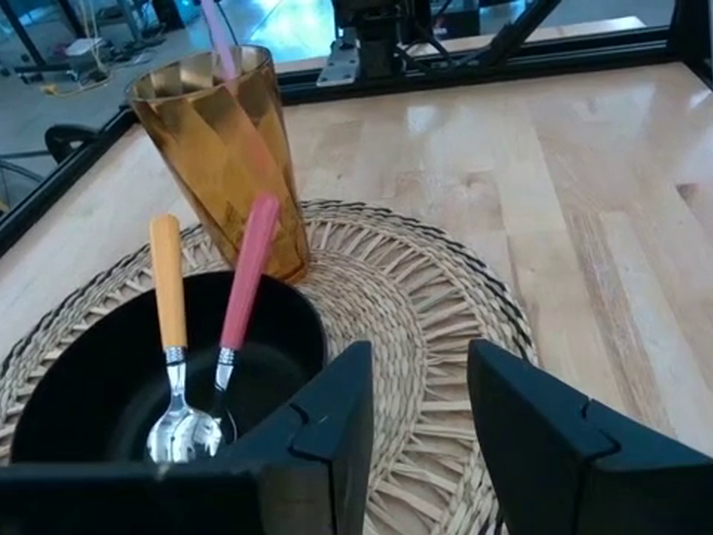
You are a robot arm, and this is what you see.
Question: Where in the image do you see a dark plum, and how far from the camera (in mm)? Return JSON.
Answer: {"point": null, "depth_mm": null}

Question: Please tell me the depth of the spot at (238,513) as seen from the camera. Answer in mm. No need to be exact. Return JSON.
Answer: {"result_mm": 37}

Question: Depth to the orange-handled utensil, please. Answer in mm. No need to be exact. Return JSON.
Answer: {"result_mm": 286}

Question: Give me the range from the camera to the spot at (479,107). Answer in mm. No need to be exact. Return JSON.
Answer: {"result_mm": 551}

